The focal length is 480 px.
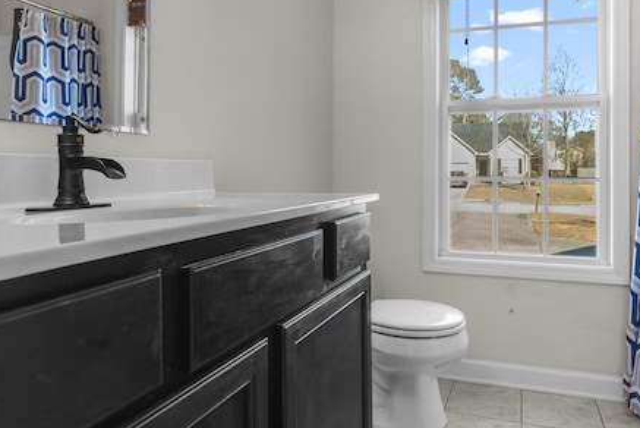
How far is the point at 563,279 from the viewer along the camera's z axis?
2.14m

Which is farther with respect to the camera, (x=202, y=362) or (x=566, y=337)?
(x=566, y=337)

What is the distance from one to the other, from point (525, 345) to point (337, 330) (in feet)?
4.83

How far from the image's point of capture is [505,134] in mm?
2280

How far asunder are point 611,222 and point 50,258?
87.9 inches

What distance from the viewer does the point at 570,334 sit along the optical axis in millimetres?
2152

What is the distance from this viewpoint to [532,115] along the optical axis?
222cm

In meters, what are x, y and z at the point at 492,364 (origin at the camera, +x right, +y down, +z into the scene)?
(0.83, 0.71, 2.28)

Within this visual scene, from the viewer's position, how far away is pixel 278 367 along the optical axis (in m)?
0.90

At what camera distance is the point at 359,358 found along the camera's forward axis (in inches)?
50.0

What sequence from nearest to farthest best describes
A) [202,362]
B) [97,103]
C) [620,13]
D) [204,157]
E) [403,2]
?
[202,362] < [97,103] < [204,157] < [620,13] < [403,2]

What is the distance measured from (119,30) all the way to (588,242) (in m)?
2.08

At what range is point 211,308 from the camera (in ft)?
2.34

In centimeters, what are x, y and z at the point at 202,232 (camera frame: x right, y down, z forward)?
(-16, 2, 69)

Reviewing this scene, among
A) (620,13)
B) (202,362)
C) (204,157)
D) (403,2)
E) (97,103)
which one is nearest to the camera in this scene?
(202,362)

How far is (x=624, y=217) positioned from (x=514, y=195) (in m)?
0.48

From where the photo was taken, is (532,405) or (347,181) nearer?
(532,405)

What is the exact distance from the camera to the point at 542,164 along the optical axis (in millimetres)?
2220

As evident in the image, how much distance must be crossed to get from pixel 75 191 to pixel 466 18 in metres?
2.01

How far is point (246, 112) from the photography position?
5.86 feet

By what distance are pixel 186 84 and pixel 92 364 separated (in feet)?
3.66

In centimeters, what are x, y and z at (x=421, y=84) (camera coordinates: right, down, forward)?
(50, -64, 232)
